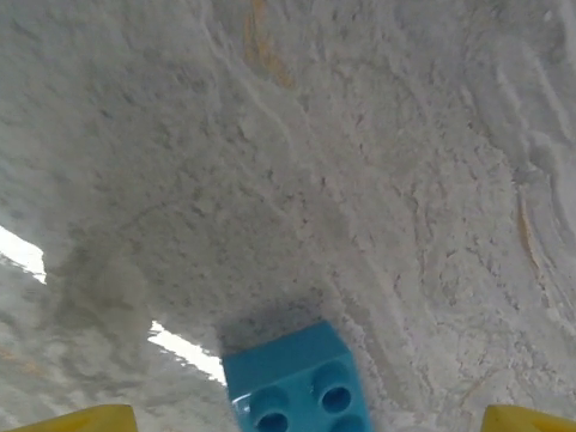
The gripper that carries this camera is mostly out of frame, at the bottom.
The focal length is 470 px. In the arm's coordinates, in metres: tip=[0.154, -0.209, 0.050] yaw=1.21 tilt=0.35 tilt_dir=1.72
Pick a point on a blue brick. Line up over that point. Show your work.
Blue brick: at (299, 408)
Going straight down, the gripper lands at: (281, 377)
Error right in the picture ≈ 0.004 m
Error up in the picture ≈ -0.009 m
Picture right, in the arm's axes = (cos(yaw), sin(yaw)) = (cos(1.21), sin(1.21)) = (0.353, 0.936)
Picture up, in the arm's axes = (-sin(yaw), cos(yaw)) = (-0.936, 0.353)
Move = error right * picture right + error up * picture up = 0.004 * (0.353, 0.936) + (-0.009) * (-0.936, 0.353) = (0.010, 0.001) m
Target = tip + move = (0.154, -0.209) + (0.010, 0.001) = (0.164, -0.208) m
Length of the move = sqrt(0.010^2 + 0.001^2) = 0.010 m
Already lined up (within 0.02 m)? 0.010 < 0.02, so yes
